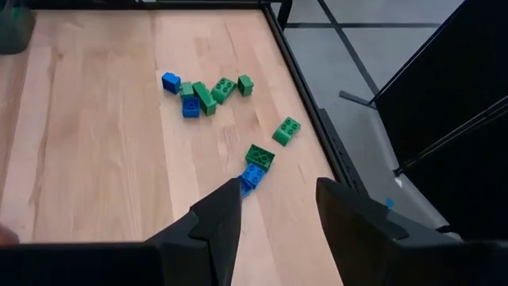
1. Is the green block @ (288, 128) positioned to the left or right of the gripper in this frame?
right
2. The green block @ (288, 128): how far in front of the fingers, along the direction the hand points in cm? Digits only.
39.7
3. In this wrist-cam shot, is the green slope brick @ (246, 84) right of the fingers?
no
4. how far away is the green slope brick @ (246, 84) from the camera in this shot
Give it in cm. Digits only.
53.4
